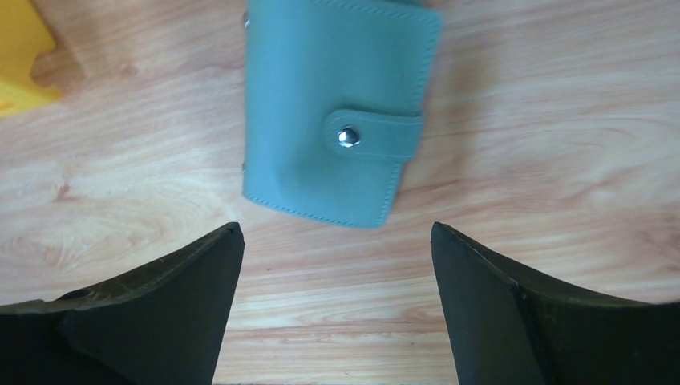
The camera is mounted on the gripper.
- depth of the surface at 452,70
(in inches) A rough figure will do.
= 6
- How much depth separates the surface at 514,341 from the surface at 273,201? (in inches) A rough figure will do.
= 4
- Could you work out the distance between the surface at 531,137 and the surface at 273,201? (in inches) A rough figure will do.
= 5
